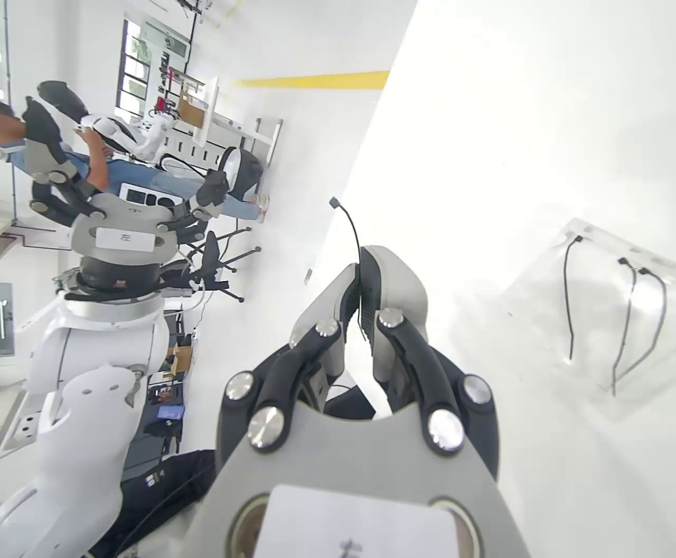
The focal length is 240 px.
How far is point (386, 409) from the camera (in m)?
0.295
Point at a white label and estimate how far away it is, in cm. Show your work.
Position in the image: (306, 522)
Opposite edges: (263, 521), (453, 521)
Apparent size = 453 - 263 = 190 px
True size ~ 3.5 cm
Depth = focal length * true size / apparent size = 240 * 3.5 / 190 = 4.4 cm
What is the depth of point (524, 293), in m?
0.207
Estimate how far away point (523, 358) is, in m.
0.202
